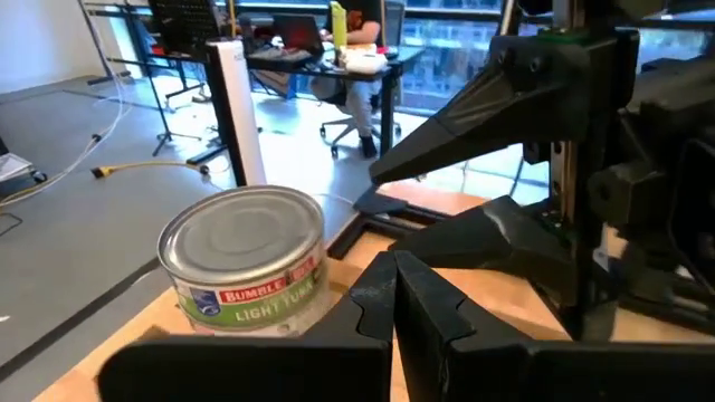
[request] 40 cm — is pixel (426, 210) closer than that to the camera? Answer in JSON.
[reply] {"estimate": false}
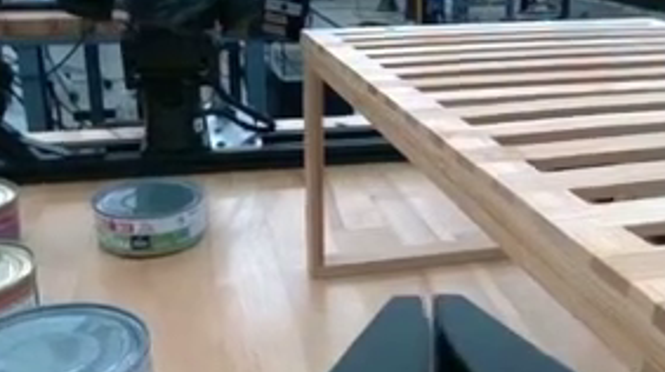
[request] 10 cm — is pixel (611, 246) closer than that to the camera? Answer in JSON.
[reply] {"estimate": false}
